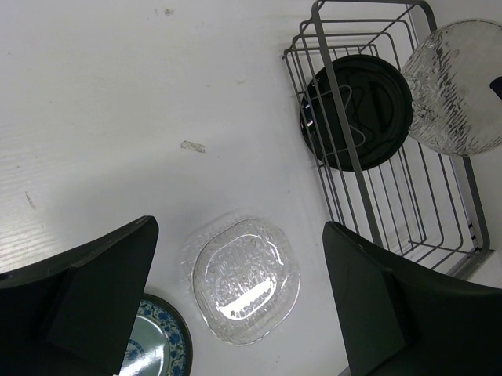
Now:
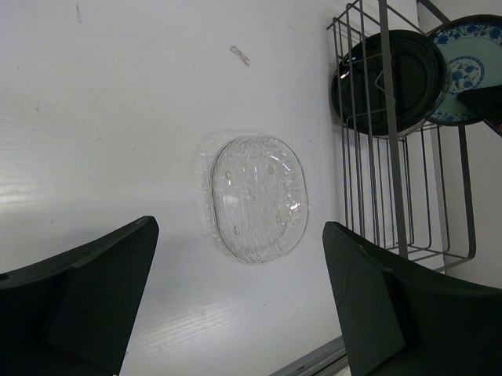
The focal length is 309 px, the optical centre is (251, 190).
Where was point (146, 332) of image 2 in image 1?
out of view
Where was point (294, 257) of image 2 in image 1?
[296, 308]
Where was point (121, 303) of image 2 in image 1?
on the gripper
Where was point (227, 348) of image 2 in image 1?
out of view
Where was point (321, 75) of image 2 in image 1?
[288, 114]
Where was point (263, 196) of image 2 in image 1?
[251, 270]
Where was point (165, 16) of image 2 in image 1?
[108, 153]
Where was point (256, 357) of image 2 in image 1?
out of view
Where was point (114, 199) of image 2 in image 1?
hidden
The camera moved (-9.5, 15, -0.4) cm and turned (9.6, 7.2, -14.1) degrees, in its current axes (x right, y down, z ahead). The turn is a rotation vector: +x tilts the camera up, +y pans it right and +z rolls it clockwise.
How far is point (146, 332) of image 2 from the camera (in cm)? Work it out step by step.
Match in image 1: out of view, so can't triangulate
Depth: about 27.4 cm
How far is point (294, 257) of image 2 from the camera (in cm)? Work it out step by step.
Match in image 1: (296, 308)
Lens distortion: small
Without the rotation = (296, 308) rotated by (-9.6, -7.2, 14.1) degrees = (220, 374)
Parallax in y = 374 - 257 = 117 px
Pixels from centre = 374 - 190 = 184 px
Depth = (focal length * move down - pixels from centre * move ahead) / parallax = (309 * 15 - 184 * (-0.4)) / 117 = (4635 - (-73.6)) / 117 = 4708.6 / 117 = 40.2 cm
